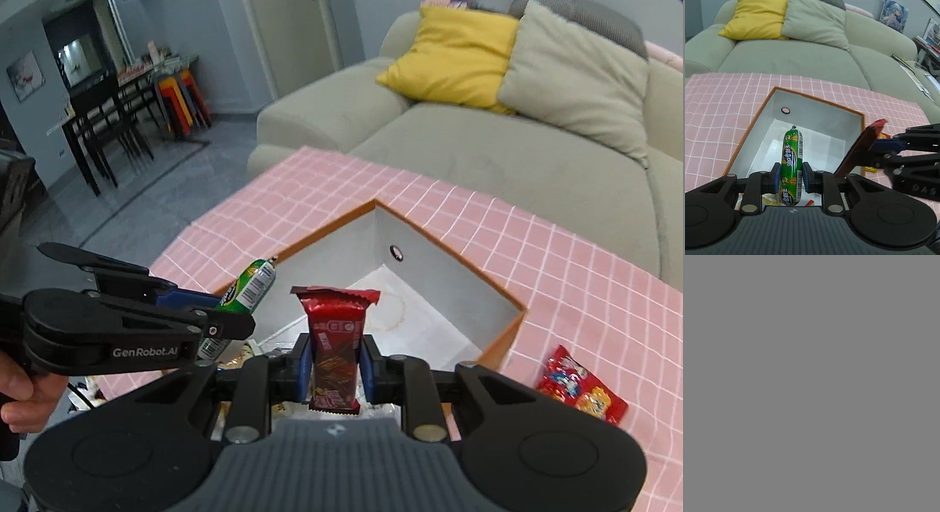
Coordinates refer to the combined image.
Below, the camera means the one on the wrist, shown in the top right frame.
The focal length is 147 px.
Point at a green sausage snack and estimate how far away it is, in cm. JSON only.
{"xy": [791, 163], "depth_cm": 14.0}
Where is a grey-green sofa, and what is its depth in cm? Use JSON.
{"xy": [792, 53], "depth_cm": 64.5}
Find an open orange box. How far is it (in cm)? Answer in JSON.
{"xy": [761, 110], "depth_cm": 27.6}
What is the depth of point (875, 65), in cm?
75.2
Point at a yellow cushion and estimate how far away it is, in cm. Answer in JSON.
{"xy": [755, 19], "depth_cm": 66.6}
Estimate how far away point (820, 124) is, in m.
0.370
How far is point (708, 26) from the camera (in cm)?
93.8
